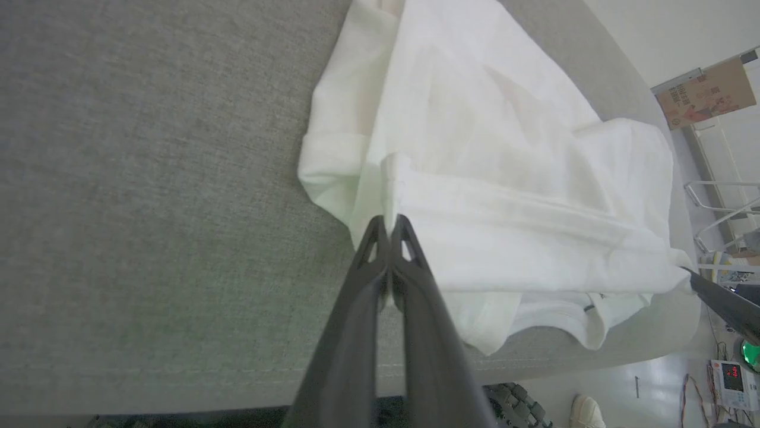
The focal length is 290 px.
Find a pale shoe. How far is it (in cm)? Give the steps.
Position in the image: (585, 411)
Edge pixels: (570, 411), (600, 411)
Size in the image = 600 − 570 = 30 px
Actual size ≈ 9.8 cm
Distance from the camera = focal length × actual size ÷ size in the image = 290 × 9.8 ÷ 30 = 94.7 cm
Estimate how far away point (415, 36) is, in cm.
16.8
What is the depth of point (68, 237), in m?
0.095
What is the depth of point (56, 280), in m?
0.094
